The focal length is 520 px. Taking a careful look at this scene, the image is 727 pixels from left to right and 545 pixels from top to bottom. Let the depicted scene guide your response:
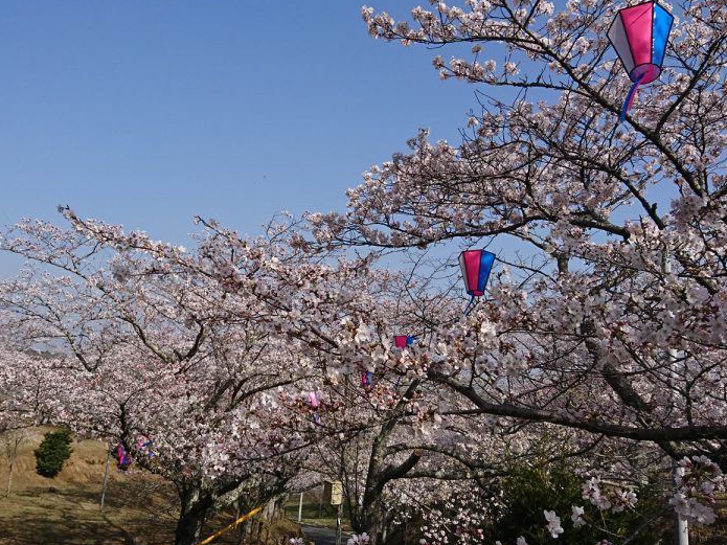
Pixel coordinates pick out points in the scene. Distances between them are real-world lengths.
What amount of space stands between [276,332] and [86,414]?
8.32 meters

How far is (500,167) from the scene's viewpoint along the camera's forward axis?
6.12 meters

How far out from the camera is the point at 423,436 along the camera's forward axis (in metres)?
2.97

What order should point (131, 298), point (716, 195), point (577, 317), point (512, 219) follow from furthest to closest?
point (131, 298) → point (512, 219) → point (716, 195) → point (577, 317)

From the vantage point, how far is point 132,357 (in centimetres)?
1325

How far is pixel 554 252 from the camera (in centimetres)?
376

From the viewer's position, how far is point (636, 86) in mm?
3258

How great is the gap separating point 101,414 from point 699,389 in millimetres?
9881

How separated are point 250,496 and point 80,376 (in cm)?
713

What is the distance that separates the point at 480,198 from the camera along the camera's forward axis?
5934 mm

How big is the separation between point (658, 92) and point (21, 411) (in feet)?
40.7

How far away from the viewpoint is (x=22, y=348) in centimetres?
1928

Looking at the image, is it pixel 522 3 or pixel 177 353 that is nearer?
pixel 522 3

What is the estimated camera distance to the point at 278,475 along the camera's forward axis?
6.44 m

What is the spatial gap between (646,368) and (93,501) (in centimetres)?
2036

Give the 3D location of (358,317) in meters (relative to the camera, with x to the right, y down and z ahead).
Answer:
(-0.03, 0.27, 3.16)

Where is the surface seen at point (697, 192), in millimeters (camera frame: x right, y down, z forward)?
(2673, -637, 4162)

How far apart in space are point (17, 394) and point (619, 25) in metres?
14.0

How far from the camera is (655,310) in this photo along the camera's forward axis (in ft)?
10.1

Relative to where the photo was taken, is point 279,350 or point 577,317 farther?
point 279,350

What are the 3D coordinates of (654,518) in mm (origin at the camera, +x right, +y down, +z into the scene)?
(1721, 1455, 3094)

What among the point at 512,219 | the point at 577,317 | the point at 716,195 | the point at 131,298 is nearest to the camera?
the point at 577,317

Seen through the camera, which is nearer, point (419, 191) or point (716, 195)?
point (716, 195)
